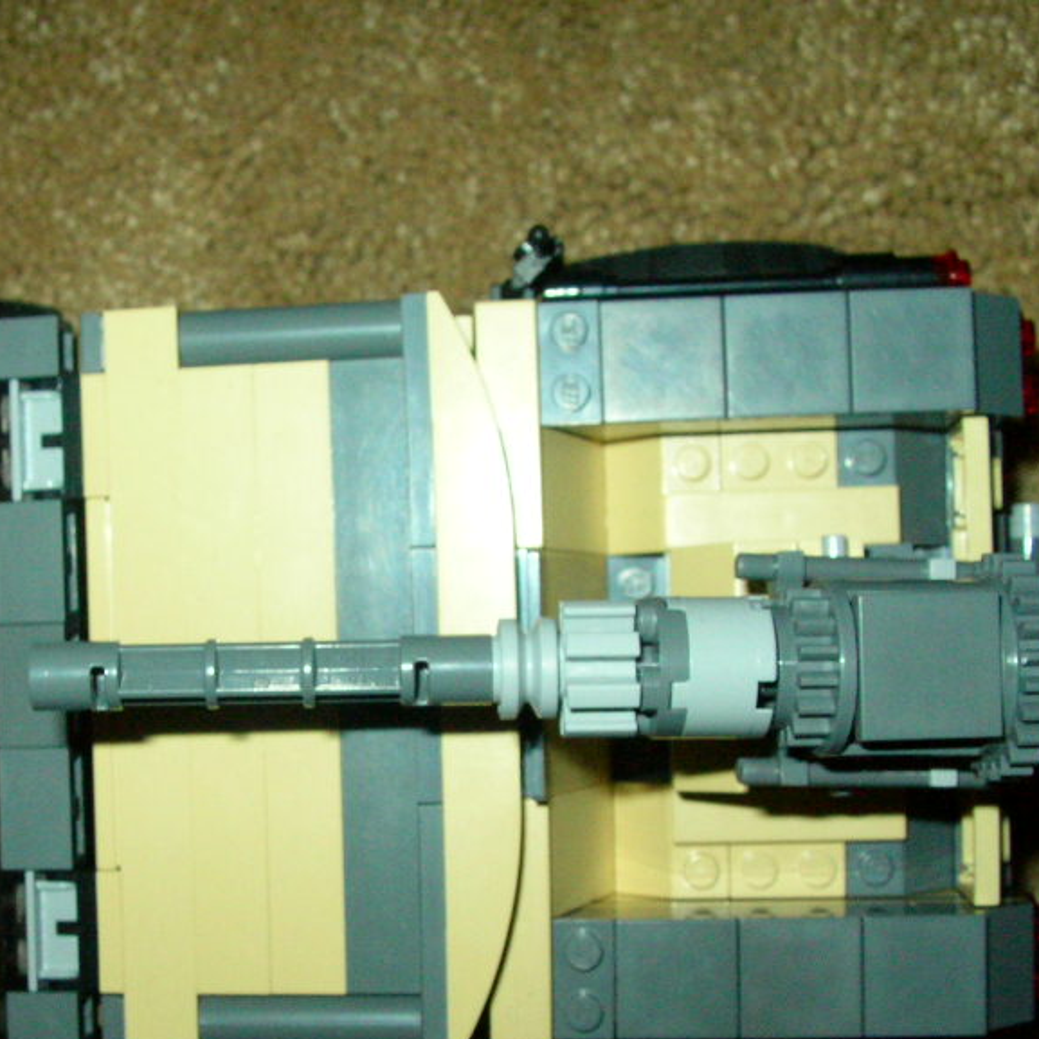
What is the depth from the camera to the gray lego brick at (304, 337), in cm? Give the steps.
Opposite edges: (178, 341), (402, 329)
Actual size across the line of sight ~ 2.9 cm
Apparent size = sqrt((402 - 178)**2 + (341 - 329)**2) = 224 px
Focal length ~ 1920 px
Depth = focal length * actual size / apparent size = 1920 * 2.9 / 224 = 24.9 cm
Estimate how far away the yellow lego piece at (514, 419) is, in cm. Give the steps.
Opposite edges: (506, 300), (519, 548)
Actual size across the line of sight ~ 3.2 cm
Apparent size = sqrt((519 - 506)**2 + (548 - 300)**2) = 248 px
Depth = focal length * actual size / apparent size = 1920 * 3.2 / 248 = 24.8 cm
